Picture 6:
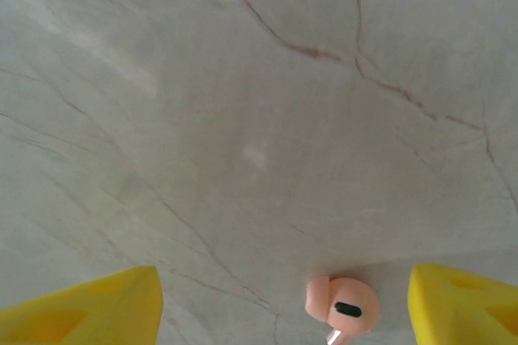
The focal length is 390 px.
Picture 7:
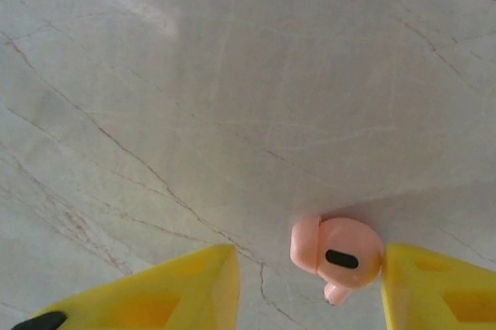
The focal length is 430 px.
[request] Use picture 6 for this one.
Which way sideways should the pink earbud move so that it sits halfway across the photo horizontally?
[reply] left
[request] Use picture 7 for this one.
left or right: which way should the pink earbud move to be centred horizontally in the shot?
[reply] left
